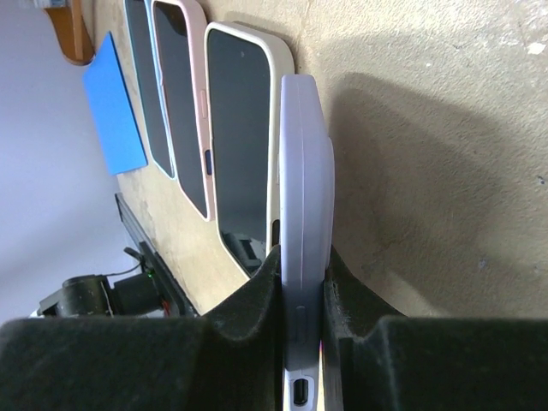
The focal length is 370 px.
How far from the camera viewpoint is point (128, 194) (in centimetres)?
69.7

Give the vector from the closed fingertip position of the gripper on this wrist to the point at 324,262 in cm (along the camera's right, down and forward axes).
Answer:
(0.1, -0.3, -5.4)

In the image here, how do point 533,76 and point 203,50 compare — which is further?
point 203,50

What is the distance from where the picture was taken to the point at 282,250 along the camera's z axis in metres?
0.09

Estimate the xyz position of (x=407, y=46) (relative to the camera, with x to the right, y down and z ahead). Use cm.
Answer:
(4.1, -4.9, 11.2)

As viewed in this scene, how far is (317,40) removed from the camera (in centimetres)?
14.7

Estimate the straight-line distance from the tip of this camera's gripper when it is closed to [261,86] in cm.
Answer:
7.6

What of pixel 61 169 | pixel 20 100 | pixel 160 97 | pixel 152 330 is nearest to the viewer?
pixel 152 330

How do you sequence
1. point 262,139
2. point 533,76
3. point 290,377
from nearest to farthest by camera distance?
1. point 533,76
2. point 290,377
3. point 262,139

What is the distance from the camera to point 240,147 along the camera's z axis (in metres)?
0.21

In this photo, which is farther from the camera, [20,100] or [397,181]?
[20,100]

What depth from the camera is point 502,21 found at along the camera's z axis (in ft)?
0.28

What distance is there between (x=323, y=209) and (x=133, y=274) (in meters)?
0.59

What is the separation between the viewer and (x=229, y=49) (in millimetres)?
187

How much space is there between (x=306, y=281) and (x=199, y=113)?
0.17m

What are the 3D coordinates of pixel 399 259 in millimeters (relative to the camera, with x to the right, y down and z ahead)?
(48, 21, 139)

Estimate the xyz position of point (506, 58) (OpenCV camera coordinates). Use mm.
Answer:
(58, -37, 88)

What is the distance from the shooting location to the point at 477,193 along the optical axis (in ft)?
0.34

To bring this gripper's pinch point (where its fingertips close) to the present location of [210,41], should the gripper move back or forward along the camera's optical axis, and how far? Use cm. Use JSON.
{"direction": "forward", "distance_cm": 5.4}

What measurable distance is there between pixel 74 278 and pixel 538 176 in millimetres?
575

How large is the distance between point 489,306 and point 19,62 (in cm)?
74.5

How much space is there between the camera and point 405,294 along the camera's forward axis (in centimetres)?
14.1

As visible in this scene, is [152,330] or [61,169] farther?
[61,169]

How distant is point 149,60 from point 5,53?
18.13 inches

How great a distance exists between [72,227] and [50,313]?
0.28 meters

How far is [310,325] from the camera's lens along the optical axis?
0.345 feet

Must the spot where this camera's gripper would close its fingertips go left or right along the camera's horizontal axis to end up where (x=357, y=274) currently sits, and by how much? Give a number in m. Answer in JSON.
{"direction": "right", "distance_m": 0.025}
